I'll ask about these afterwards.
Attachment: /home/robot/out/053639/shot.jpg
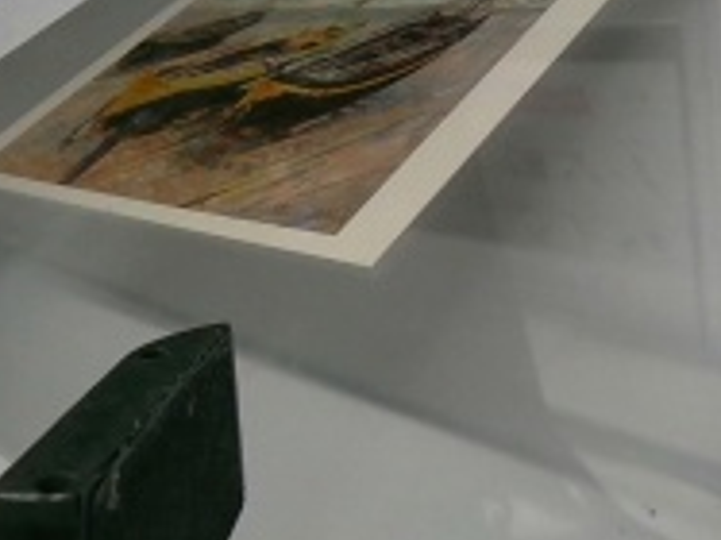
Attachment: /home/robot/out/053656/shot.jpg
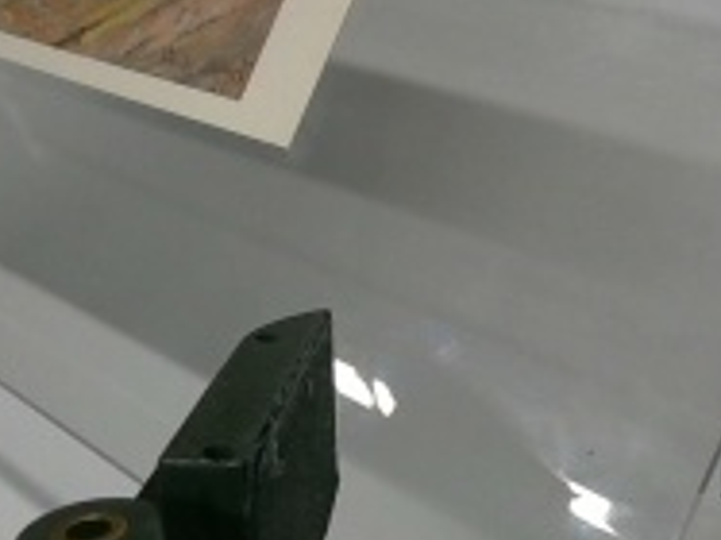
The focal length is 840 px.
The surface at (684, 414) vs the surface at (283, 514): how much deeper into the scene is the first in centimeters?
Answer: 8.4 cm
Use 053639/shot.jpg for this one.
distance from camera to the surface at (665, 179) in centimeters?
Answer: 17.4 cm
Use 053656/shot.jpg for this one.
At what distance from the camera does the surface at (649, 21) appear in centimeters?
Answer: 24.5 cm
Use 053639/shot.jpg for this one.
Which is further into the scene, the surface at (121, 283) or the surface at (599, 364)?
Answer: The surface at (121, 283)
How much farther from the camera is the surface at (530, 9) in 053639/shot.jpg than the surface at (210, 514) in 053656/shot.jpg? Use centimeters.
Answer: 11.3 cm
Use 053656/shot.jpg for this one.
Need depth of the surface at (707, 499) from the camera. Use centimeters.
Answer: 15.3 cm
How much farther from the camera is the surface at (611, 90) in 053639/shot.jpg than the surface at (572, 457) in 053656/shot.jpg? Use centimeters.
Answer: 3.4 cm
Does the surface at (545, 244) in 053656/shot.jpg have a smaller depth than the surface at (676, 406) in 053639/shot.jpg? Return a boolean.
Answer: False
